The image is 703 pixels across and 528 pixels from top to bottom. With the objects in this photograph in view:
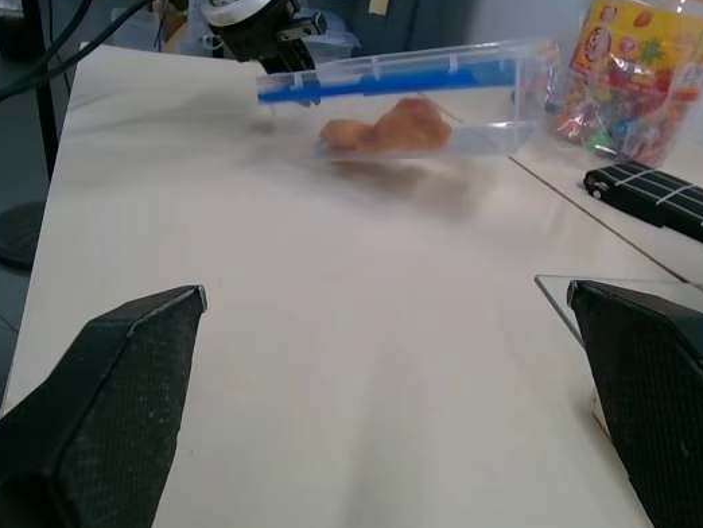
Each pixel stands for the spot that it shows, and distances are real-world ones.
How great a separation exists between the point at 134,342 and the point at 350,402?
0.153 meters

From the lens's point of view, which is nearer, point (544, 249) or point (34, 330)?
point (34, 330)

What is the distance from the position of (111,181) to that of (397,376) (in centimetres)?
22.7

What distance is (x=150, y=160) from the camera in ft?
1.231

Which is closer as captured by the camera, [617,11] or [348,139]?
[348,139]

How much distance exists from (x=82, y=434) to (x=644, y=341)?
0.074 metres

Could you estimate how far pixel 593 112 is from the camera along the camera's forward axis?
0.544 meters

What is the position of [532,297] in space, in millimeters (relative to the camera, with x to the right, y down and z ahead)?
(104, 19, 302)

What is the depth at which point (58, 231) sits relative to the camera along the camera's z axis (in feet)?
0.925

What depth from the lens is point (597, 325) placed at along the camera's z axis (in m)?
0.092

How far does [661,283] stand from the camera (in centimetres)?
33.7

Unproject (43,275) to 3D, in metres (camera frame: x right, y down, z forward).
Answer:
(-0.142, 0.005, 0.248)

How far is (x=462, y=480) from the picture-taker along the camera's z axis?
0.619 ft

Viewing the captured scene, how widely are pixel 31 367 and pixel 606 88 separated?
55.4cm

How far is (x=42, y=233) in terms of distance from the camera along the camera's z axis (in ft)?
0.906

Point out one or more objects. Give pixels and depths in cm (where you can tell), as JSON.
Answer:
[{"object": "container", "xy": [414, 93]}, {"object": "jar", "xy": [649, 38], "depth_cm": 50.6}]

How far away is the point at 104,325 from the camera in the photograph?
0.074m

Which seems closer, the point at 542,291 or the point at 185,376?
the point at 185,376
